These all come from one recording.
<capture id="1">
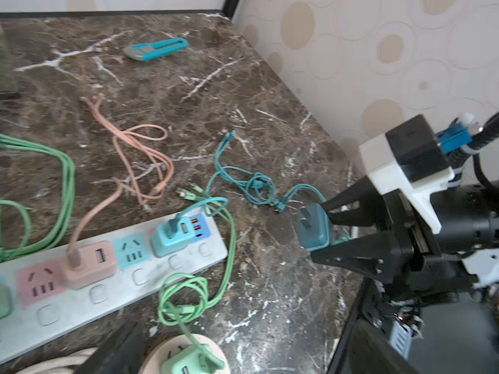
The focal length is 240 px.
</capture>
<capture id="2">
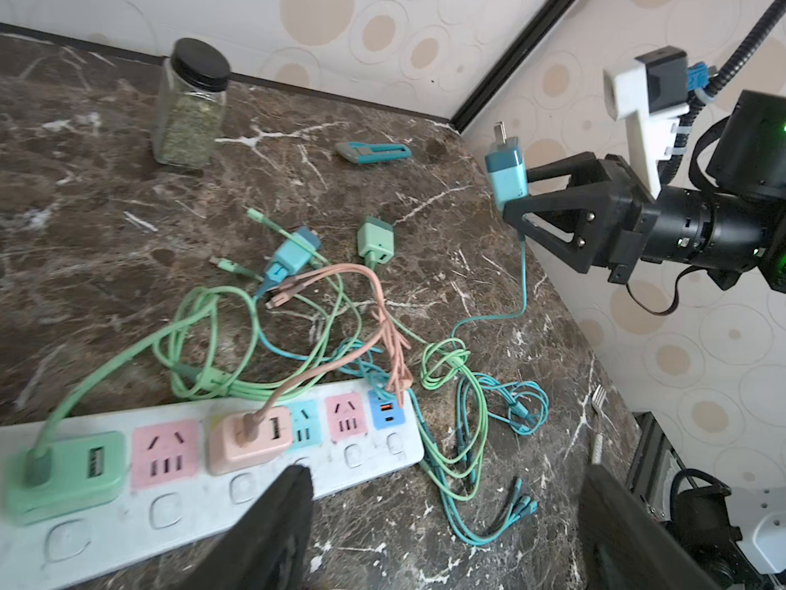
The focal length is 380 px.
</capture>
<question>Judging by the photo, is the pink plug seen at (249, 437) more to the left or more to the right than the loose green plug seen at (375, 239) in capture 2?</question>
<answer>Left</answer>
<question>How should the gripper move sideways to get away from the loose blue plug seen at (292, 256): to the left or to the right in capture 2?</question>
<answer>Right</answer>
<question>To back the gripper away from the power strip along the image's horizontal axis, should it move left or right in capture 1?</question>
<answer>Right</answer>
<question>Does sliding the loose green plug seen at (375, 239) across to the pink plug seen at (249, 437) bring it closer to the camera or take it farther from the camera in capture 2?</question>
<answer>Closer</answer>
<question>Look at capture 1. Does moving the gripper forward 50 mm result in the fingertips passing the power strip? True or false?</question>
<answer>False</answer>
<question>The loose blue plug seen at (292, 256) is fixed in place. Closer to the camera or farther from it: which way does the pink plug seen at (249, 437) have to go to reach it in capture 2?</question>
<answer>Farther</answer>
